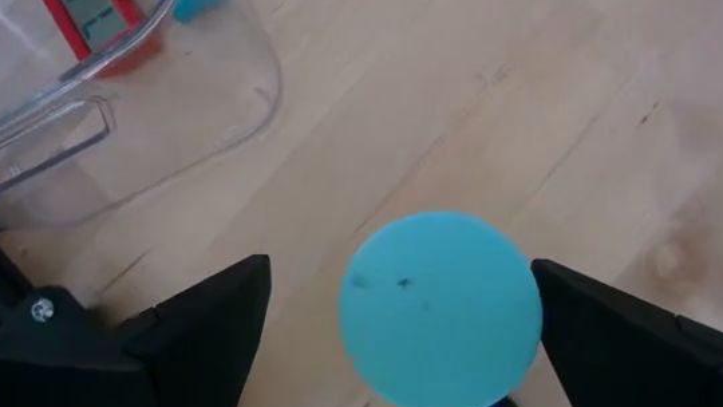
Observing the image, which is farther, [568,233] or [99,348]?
[568,233]

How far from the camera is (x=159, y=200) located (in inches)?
8.21

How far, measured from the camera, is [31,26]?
0.742ft

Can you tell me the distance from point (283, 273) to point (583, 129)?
0.484 ft

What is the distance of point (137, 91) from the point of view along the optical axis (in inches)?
8.49

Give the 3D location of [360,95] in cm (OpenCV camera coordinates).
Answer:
(0.0, -5.0, 20.2)

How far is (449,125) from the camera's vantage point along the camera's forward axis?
0.196 m

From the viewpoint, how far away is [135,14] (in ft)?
0.669

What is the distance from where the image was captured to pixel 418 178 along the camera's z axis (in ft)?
0.640

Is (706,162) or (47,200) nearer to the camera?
(706,162)

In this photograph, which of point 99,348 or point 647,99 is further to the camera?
point 647,99

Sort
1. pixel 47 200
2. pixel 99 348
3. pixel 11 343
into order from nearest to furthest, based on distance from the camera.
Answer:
pixel 99 348 < pixel 11 343 < pixel 47 200

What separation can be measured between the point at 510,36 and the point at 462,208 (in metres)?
0.082

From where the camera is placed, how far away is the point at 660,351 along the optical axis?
0.214ft

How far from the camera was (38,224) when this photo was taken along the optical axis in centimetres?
21.5

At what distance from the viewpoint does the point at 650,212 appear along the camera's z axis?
0.182m

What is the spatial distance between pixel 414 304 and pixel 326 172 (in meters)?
0.118

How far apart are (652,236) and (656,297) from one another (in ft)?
0.083

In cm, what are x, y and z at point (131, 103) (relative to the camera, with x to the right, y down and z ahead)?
(-11.6, -5.0, 21.5)

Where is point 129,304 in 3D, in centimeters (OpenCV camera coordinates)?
(-11.1, 4.8, 20.5)

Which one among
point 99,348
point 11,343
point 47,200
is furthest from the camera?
point 47,200

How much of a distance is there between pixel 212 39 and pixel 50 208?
0.118m

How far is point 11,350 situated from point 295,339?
0.380 ft
